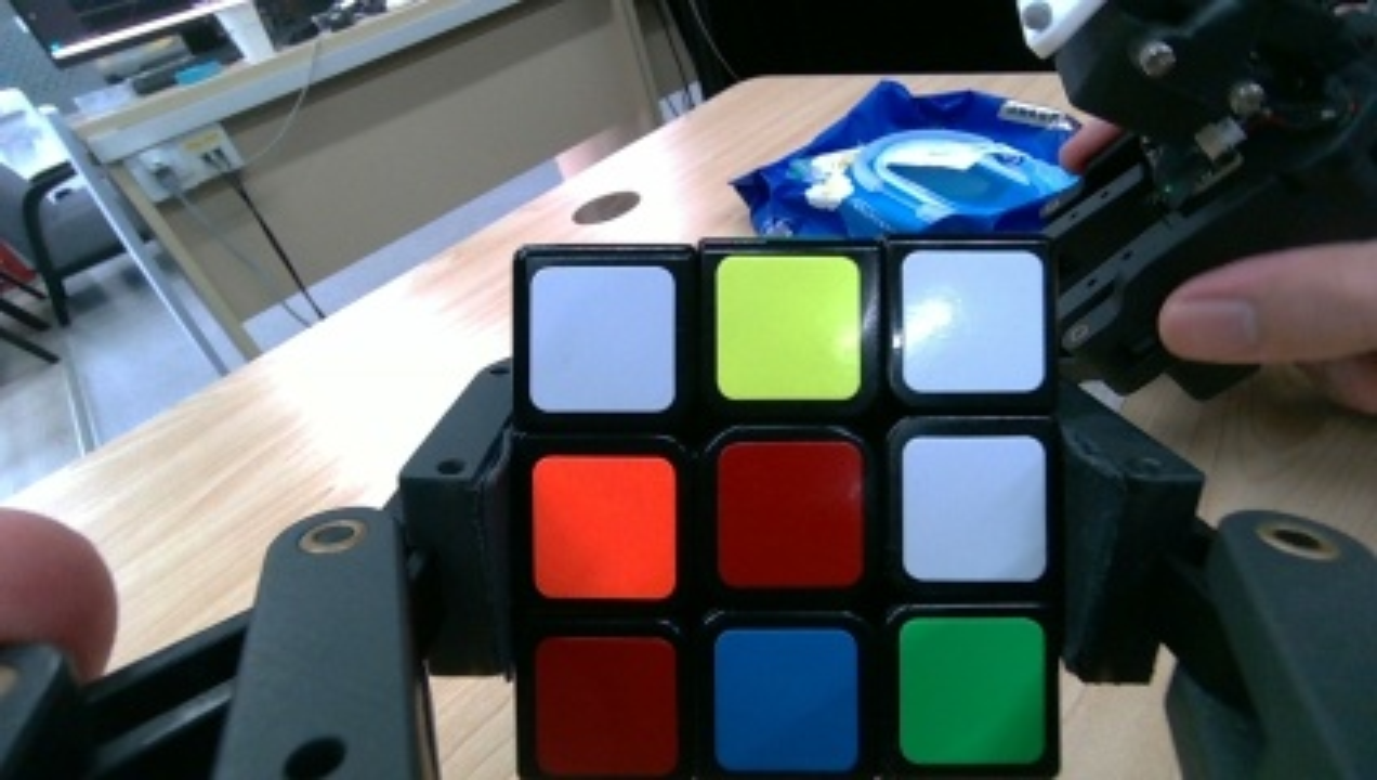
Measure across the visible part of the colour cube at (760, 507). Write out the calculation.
True span ≈ 6.2 cm
Opposite edges: (514, 507), (1057, 507)
Span in pixels = 1057 − 514 = 543 px
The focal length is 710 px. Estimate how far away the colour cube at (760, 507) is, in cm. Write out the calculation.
Distance = focal length × true span ÷ span in pixels = 710 × 6.2 ÷ 543 = 8.1 cm
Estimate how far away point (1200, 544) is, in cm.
7.3
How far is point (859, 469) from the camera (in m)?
0.080
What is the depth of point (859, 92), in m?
0.538
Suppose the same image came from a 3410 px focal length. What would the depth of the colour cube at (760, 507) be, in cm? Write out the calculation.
Distance = focal length × true span ÷ span in pixels = 3410 × 6.2 ÷ 543 = 38.9 cm
